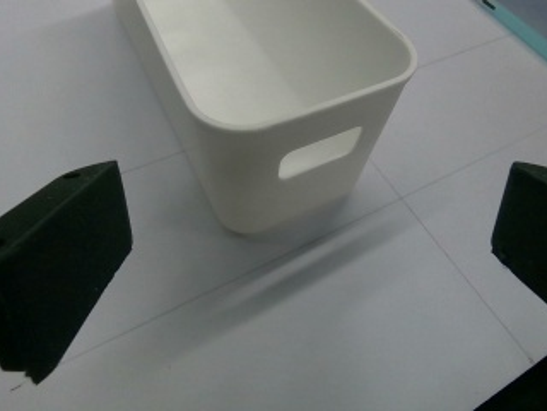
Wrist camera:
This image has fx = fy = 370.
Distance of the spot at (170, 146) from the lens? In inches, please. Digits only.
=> 9.5
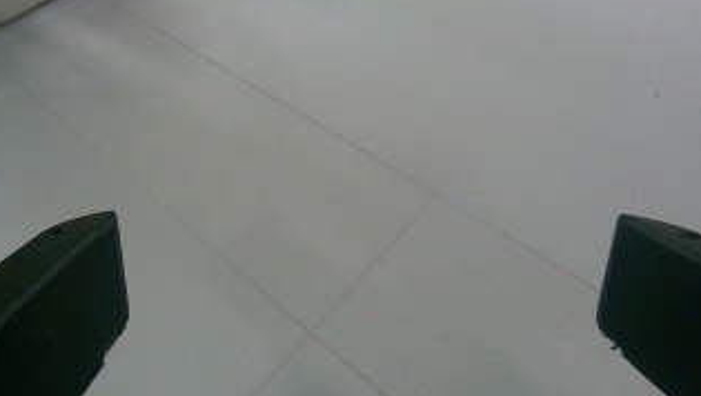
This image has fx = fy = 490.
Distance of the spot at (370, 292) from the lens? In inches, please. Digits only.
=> 8.5
